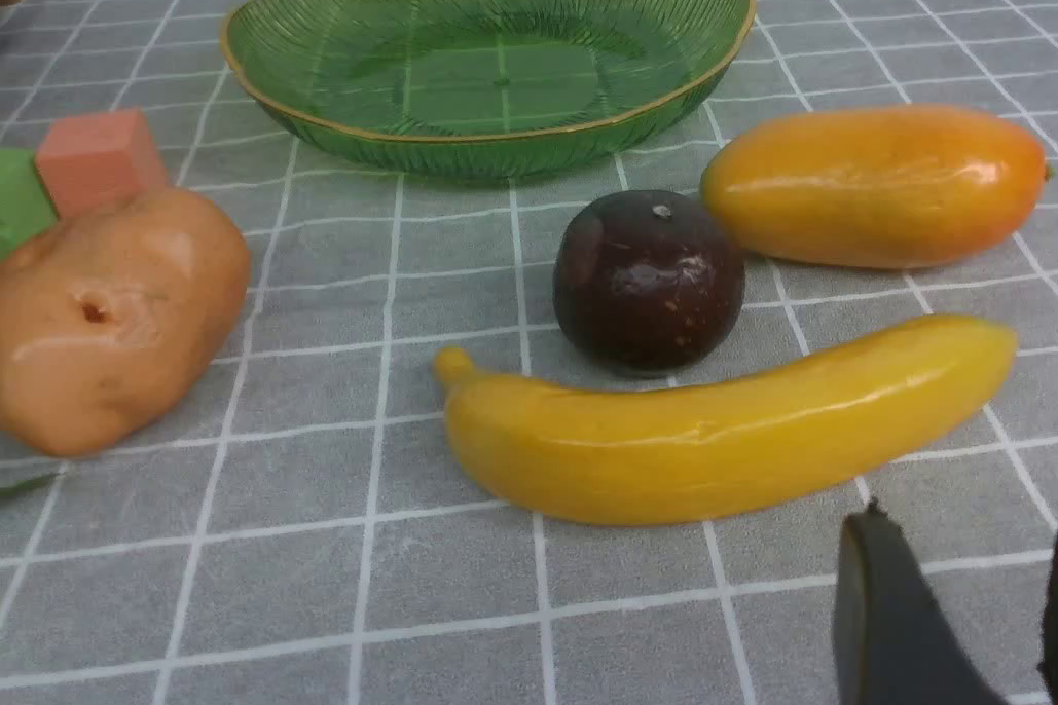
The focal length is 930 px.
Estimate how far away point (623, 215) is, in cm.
29.9
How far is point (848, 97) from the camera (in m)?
0.448
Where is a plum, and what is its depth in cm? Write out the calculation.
Position in the image: (649, 259)
Edges: (553, 284), (743, 284)
Apparent span = 743 - 553 = 190 px
Physical span ≈ 6.2 cm
Distance = focal length * physical span / apparent span = 930 * 6.2 / 190 = 30.3 cm
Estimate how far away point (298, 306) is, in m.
0.348
